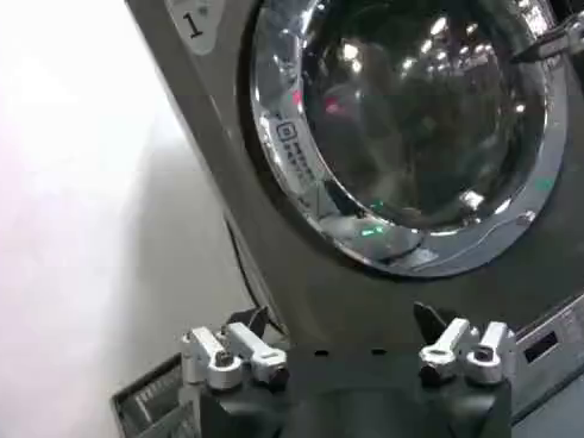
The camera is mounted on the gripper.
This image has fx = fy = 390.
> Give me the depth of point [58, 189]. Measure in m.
1.194m
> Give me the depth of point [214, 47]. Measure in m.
0.554m
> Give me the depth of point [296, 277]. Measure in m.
0.573m
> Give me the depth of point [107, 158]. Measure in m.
1.225m
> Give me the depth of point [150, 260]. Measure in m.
1.214m
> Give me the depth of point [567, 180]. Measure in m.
0.652m
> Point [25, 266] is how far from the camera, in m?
1.158m
